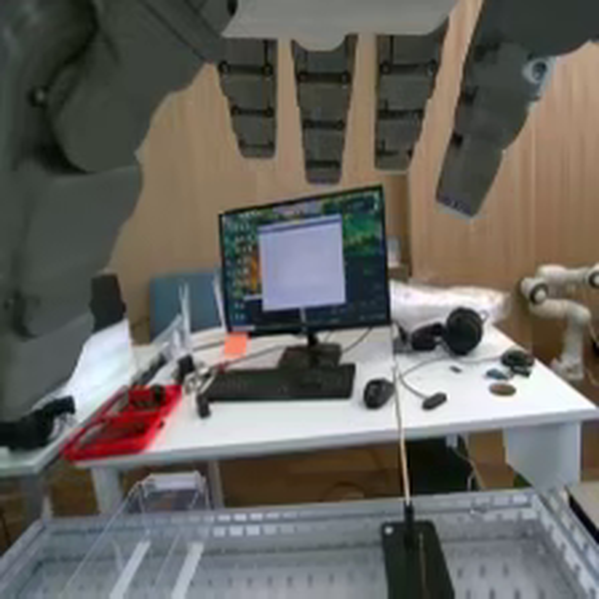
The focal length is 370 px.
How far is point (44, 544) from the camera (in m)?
0.547
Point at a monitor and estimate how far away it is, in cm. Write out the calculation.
Pixel: (308, 266)
Edges: (221, 267), (387, 257)
Span in the image = sqrt((387 - 221)^2 + (267 - 257)^2) = 166 px
True span ≈ 54.7 cm
Depth = focal length * true span / span in the image = 370 * 54.7 / 166 = 121.9 cm
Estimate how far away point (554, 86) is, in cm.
249.5
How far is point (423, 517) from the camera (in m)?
0.492
